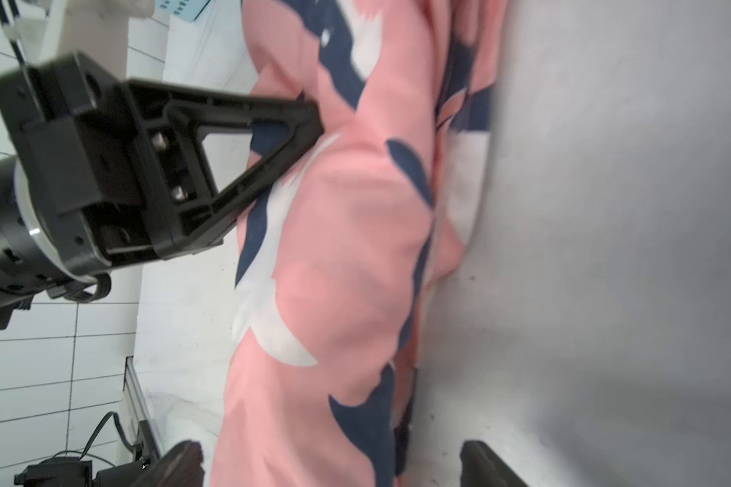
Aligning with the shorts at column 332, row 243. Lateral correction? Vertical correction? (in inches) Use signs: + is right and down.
[-0.1, -1.9]
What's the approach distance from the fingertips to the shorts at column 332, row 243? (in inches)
1.4
